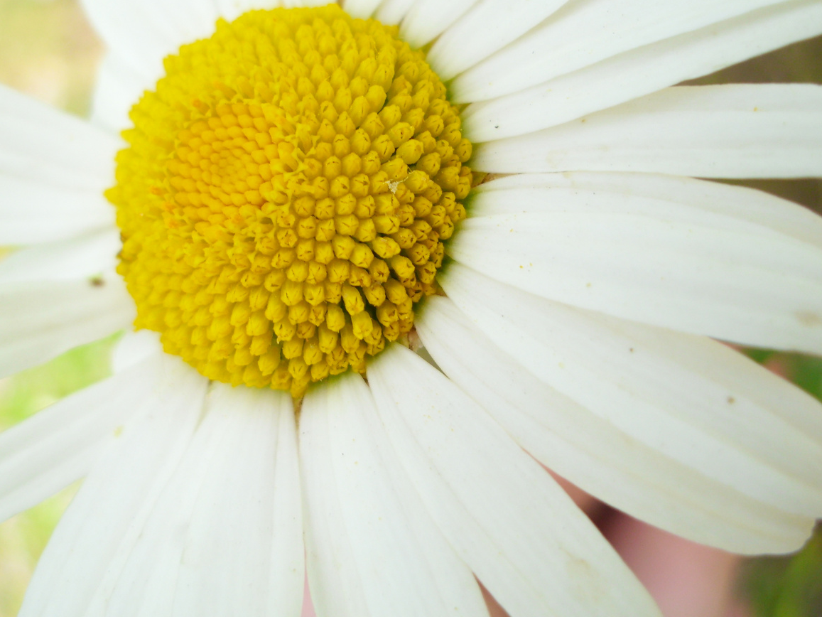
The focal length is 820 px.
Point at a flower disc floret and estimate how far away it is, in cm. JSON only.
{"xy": [289, 195], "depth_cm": 3.1}
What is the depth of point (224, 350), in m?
0.033
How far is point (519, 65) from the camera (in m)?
0.030
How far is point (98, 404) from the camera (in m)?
0.035
